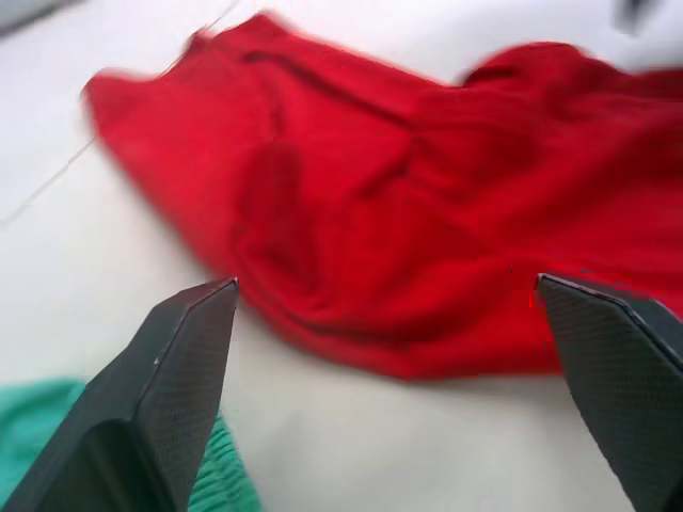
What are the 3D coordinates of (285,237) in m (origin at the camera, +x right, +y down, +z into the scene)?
(-0.023, -0.007, 0.170)

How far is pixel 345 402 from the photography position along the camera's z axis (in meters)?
0.134

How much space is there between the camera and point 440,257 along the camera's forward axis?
15.2cm

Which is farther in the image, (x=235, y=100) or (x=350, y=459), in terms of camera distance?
(x=235, y=100)

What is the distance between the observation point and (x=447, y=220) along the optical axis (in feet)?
0.531

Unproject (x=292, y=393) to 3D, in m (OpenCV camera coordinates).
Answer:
(-0.016, 0.045, 0.137)

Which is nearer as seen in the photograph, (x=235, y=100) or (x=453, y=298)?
(x=453, y=298)

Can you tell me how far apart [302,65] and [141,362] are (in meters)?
0.259

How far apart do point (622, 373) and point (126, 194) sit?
0.765 feet

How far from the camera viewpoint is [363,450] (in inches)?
4.86

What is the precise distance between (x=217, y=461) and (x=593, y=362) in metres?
0.099

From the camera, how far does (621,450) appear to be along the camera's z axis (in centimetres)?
7.1

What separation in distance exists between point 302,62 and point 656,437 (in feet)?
0.910

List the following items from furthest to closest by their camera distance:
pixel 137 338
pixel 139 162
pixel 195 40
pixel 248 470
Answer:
pixel 195 40 → pixel 139 162 → pixel 248 470 → pixel 137 338

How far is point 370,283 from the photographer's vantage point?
14.4cm

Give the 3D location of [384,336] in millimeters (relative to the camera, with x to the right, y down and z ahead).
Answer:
(14, 26, 133)

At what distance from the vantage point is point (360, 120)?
0.727 feet

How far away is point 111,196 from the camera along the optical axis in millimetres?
226

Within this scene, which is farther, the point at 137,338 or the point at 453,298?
the point at 453,298

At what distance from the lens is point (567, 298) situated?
0.283 ft

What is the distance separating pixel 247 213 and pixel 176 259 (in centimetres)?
3.7

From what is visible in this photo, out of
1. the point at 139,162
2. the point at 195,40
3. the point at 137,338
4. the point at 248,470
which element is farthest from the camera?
the point at 195,40
